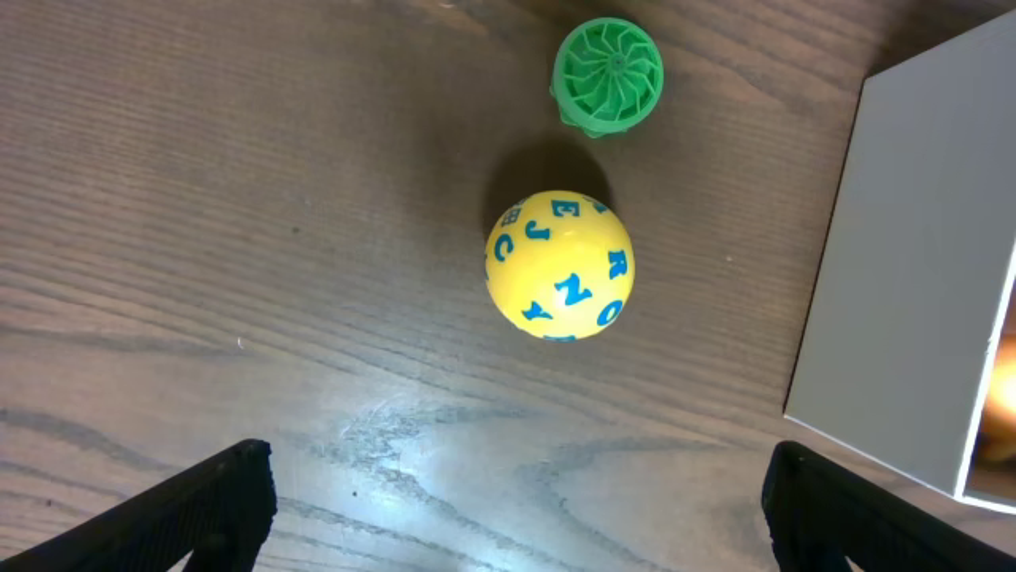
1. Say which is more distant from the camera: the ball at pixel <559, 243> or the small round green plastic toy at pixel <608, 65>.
the small round green plastic toy
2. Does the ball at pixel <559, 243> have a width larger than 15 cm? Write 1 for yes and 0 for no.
0
